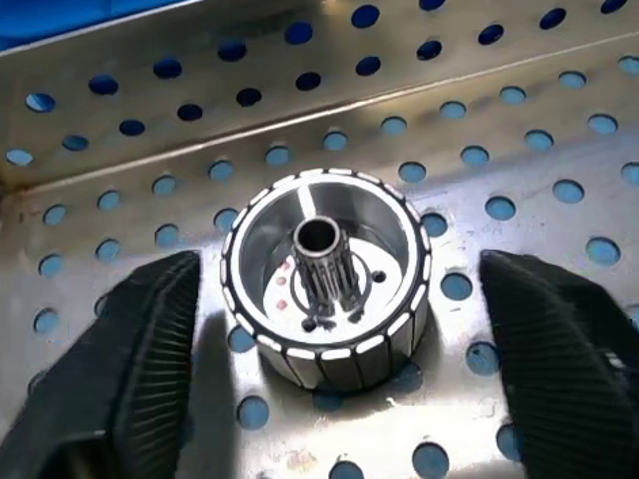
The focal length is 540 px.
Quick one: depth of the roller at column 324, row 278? about 0.088 m
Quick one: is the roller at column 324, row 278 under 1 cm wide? nope
